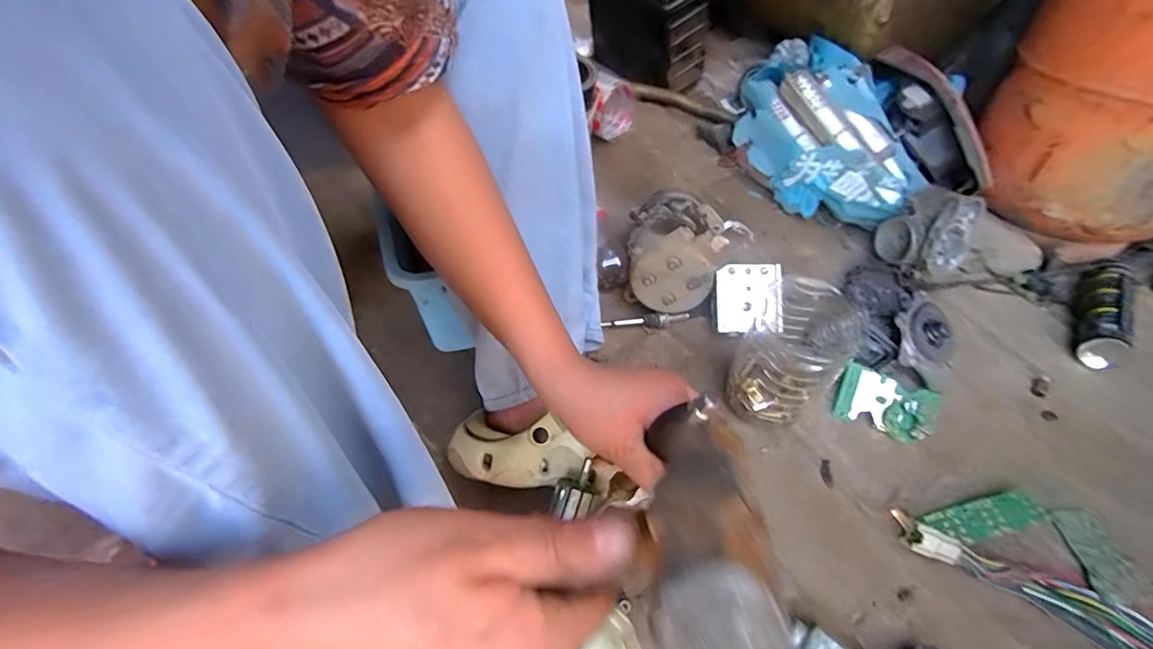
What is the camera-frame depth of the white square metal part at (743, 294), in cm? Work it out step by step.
Opposite edges: (745, 263), (745, 334)
Actual size across the view ≈ 9.2 cm
Apparent size = 334 - 263 = 71 px
Focal length ≈ 510 px
Depth = focal length * actual size / apparent size = 510 * 9.2 / 71 = 66.1 cm
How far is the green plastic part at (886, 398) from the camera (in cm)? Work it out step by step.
Opposite edges: (835, 386), (936, 423)
Actual size across the view ≈ 12.4 cm
Apparent size = sqrt((936 - 835)^2 + (423 - 386)^2) = 108 px
Depth = focal length * actual size / apparent size = 510 * 12.4 / 108 = 58.6 cm
